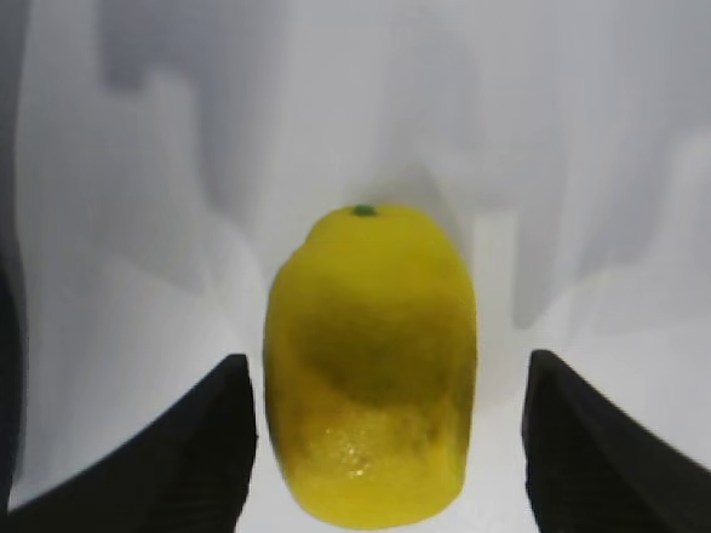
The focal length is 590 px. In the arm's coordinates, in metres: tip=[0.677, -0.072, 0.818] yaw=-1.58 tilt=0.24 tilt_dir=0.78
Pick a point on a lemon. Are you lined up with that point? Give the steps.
Lemon: at (370, 370)
Going straight down, the gripper lands at: (384, 393)
Error right in the picture ≈ -0.002 m
Error up in the picture ≈ 0.008 m
Picture right, in the arm's axes = (cos(yaw), sin(yaw)) = (cos(-1.58), sin(-1.58)) = (-0.009, -1.000)
Picture up, in the arm's axes = (-sin(yaw), cos(yaw)) = (1.000, -0.009)
Move = error right × picture right + error up × picture up = -0.002 × (-0.009, -1.000) + 0.008 × (1.000, -0.009) = (0.008, 0.002) m
Goal = tip + move = (0.677, -0.072) + (0.008, 0.002) = (0.685, -0.070) m
Distance to move = √(0.008² + 0.002²) = 0.008 m
Lined up (within 0.02 m)? 0.008 < 0.02, so yes
